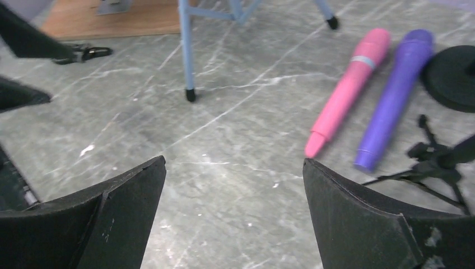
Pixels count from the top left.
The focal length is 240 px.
If the gripper visits the pink microphone at 370,51 and then comes home, is the outward part of the trip rightward as seen from the wrist camera?
Options: no | yes
yes

Moving sideways, through which edge could the purple microphone at 414,50 leave the frame after the shorter trip: right or left?
Options: right | left
right

Would an arrow drawn from the gripper pointing away from the pink microphone at 370,51 aim to the right or left?
Options: left | right
left

Would shoving the purple microphone at 414,50 rightward bring it closer to the middle of the picture?
Options: yes | no
no

